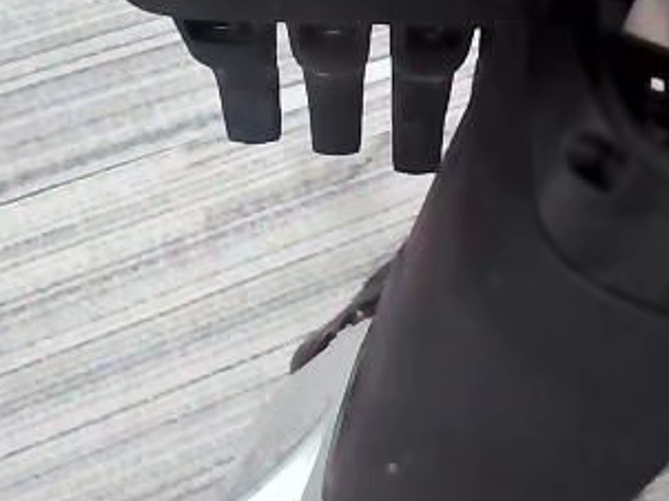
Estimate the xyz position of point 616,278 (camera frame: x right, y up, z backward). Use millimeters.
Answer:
(30, -3, -67)

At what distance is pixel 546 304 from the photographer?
75 millimetres

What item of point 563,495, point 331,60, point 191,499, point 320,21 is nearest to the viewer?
point 320,21

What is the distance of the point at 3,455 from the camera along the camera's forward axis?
0.624 m

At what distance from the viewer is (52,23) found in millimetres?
631

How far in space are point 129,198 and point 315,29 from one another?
21.06 inches

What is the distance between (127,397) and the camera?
2.038 feet

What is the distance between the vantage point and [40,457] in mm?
622

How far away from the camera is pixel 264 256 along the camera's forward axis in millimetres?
619

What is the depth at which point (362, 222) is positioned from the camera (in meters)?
0.616

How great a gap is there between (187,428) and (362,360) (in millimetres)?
508

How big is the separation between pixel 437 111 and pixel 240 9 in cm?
7.9

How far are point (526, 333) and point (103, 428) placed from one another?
598 mm

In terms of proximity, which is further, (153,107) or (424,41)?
(153,107)

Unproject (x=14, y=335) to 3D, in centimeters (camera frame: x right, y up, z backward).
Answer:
(-26.8, -6.8, -62.6)

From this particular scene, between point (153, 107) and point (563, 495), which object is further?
point (153, 107)

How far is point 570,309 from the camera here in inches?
2.90

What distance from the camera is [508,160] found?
0.073 metres

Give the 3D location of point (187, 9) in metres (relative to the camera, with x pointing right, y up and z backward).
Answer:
(-0.017, 0.029, -0.079)

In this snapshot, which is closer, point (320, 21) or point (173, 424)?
point (320, 21)

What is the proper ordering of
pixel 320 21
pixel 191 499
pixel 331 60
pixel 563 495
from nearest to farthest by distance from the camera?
pixel 320 21
pixel 563 495
pixel 331 60
pixel 191 499

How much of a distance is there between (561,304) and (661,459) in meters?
0.035

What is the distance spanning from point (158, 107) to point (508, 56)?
593 millimetres
